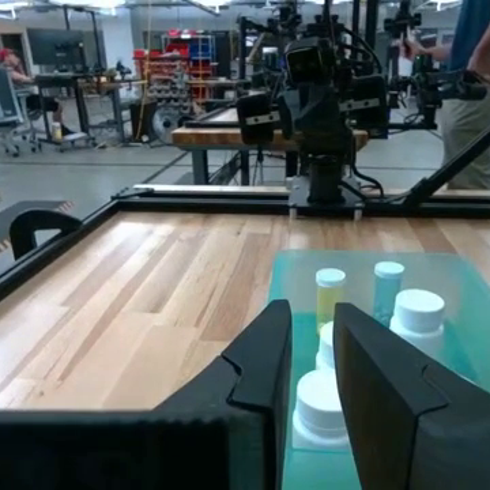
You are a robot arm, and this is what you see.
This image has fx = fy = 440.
What camera-frame translation would place the bottle near (388, 270) exactly where the white cap near (418, 312) is (left/right, up/down, forward/back)?
right: 0 millimeters, down: 27 millimeters, back: 87 millimeters
Keeping the round cap near (319, 406) where it is, which way must the white cap near (418, 312) be moved to reach it, right or left?
left
If a person carried the bottle to the round cap near (319, 406), would they be moving it farther from the camera or closer to the camera?
closer
To head to the round cap near (319, 406), should the bottle move down or up in the image?
down
Does the white cap near (418, 312) measure over 45 millimeters across?
nope
